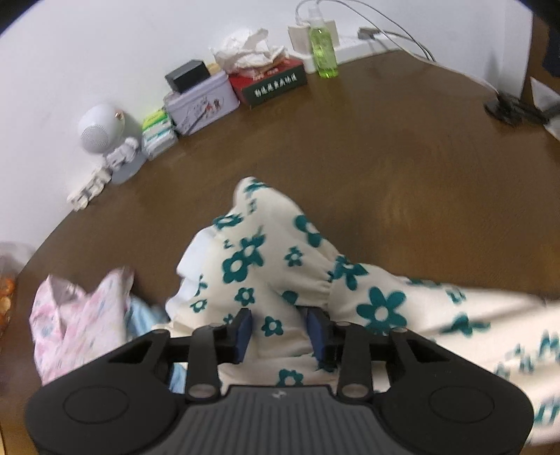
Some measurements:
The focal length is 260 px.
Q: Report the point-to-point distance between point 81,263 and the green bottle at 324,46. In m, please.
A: 0.486
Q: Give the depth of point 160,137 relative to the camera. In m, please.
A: 0.347
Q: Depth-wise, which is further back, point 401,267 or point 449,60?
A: point 449,60
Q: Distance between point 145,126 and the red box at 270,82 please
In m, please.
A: 0.205
